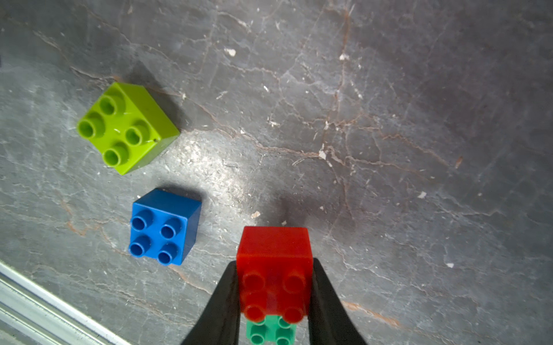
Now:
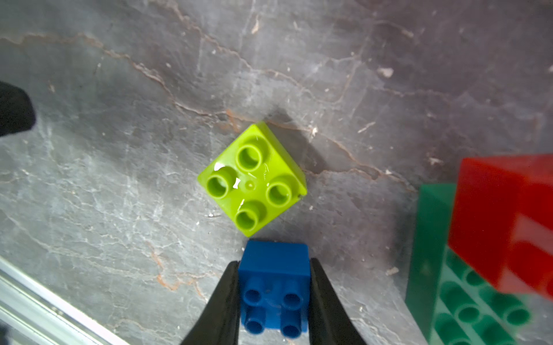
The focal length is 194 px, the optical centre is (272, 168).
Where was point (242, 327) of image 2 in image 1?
[144, 267]
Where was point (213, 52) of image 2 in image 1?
[99, 26]
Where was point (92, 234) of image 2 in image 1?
[6, 183]
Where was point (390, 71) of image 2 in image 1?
[233, 51]
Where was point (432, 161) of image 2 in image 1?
[272, 124]
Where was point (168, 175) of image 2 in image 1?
[70, 130]
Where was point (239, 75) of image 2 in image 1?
[121, 47]
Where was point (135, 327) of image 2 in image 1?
[51, 272]
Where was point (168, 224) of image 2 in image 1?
[73, 174]
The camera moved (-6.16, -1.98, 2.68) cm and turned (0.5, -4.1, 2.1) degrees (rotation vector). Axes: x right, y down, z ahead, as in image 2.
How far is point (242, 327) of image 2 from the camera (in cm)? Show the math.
In image 1: (144, 267)
Lens distortion: small, but non-square pixels can throw off triangulation
Depth ≈ 11.9 cm
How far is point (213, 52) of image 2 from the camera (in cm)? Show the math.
In image 1: (99, 26)
Lens distortion: small, but non-square pixels can throw off triangulation
Depth ≈ 8.2 cm
